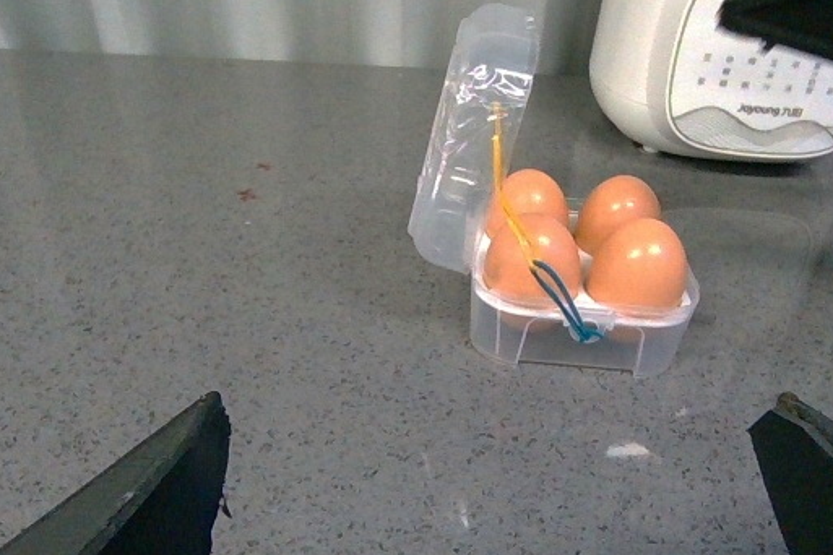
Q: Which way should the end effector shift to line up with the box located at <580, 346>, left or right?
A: right
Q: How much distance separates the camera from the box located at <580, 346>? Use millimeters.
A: 276
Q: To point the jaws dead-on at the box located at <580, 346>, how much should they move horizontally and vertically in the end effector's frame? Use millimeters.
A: right by 54, down by 93
